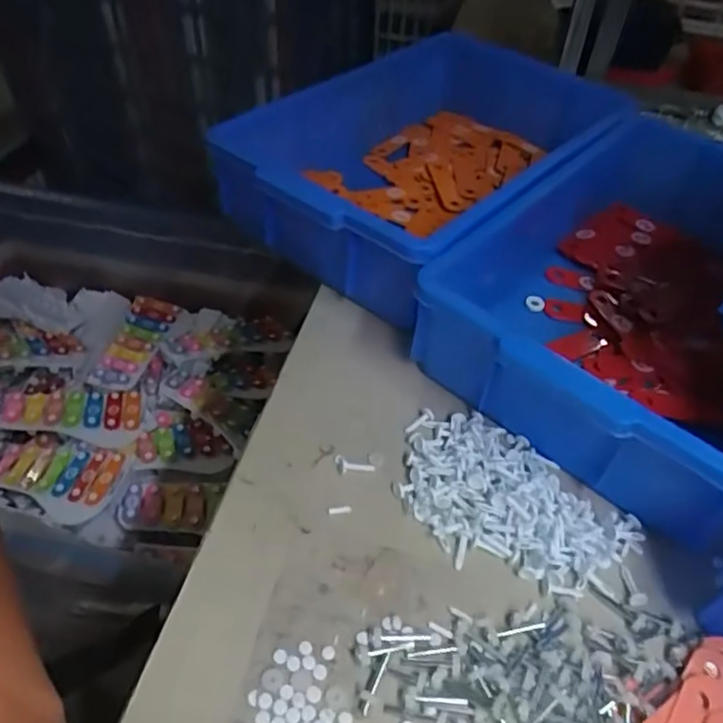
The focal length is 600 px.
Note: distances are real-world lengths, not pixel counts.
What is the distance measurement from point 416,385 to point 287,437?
0.106 meters

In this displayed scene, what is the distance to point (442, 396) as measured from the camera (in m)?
0.456

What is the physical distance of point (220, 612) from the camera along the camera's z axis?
0.337 meters

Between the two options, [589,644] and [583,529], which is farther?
[583,529]

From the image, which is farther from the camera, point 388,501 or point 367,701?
point 388,501

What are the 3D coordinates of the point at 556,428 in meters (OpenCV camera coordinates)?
(0.127, 0.044, 0.393)

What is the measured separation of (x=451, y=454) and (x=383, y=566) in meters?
0.091

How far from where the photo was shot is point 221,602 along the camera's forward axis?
1.121ft

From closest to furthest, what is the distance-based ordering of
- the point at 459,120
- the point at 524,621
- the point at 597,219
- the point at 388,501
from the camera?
1. the point at 524,621
2. the point at 388,501
3. the point at 597,219
4. the point at 459,120

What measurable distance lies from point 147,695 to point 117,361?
0.805 meters

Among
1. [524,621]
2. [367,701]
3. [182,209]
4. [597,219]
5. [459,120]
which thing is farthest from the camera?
[182,209]

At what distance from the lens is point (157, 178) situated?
1.082 metres

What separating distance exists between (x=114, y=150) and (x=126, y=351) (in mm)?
365

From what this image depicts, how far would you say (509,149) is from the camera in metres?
0.679

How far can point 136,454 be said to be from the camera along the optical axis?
890mm

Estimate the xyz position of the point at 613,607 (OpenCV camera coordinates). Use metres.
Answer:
(0.150, 0.146, 0.359)

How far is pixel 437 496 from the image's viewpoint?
39.5 centimetres

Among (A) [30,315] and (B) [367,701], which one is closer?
(B) [367,701]

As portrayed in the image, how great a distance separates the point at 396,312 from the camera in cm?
49.5

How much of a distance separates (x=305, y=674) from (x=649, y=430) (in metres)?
0.229

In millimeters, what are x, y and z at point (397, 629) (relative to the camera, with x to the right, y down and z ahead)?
(20, 151, 340)

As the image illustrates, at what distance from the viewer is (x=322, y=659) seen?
12.92 inches

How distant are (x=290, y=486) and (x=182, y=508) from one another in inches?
19.78
